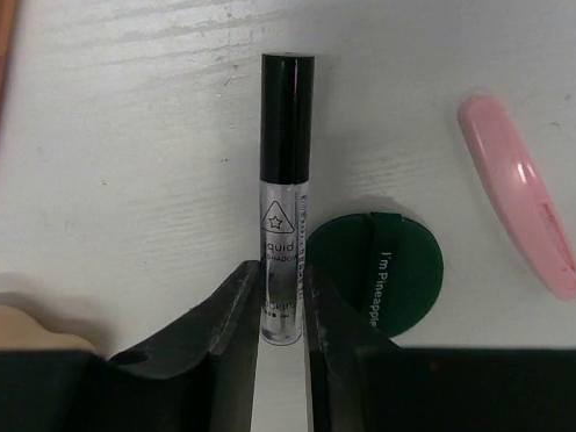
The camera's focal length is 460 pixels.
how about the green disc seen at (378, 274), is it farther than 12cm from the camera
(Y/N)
Y.
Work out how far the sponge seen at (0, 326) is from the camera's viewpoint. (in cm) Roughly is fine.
Looks like 15cm.
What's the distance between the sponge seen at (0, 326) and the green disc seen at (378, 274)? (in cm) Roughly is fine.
My estimate is 13cm.
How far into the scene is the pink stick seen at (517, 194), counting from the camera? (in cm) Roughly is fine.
I'd say 14cm.
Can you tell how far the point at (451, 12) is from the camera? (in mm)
Around 130mm.
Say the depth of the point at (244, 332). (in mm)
About 102mm.
